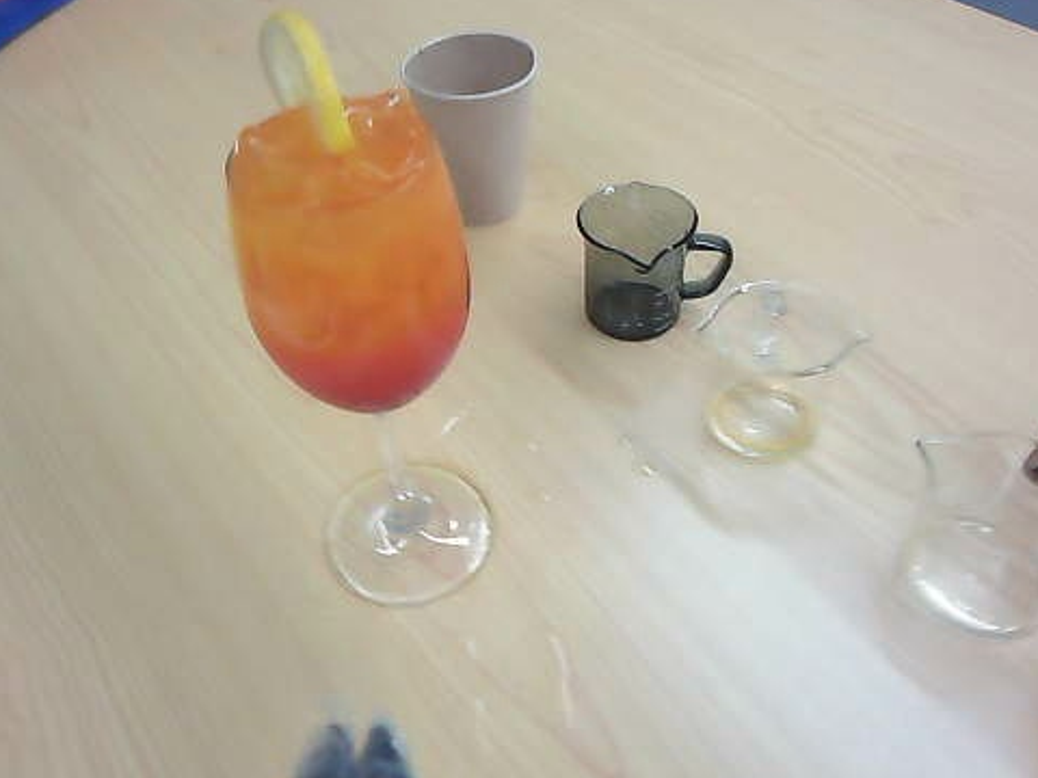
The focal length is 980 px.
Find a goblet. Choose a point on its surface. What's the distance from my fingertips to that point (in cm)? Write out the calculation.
Where the fingertips would meet: pixel (361, 744), depth ≈ 9.6 cm
Goblet: pixel (353, 256), depth ≈ 28.8 cm
Ahead = object depth − fingertip depth = 28.8 − 9.6 = 19.2 cm
Right of the fingertips ≈ -2.0 cm
Down from the fingertips ≈ -6.8 cm
Straight-line distance = √(ahead² + right² + down²) = √(19.2² + (-2.0)² + (-6.8)²) = 20.5 cm
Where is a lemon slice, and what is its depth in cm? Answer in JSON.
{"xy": [305, 76], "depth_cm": 29.7}
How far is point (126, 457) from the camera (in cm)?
49.2
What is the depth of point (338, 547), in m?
0.438
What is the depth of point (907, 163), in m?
0.602
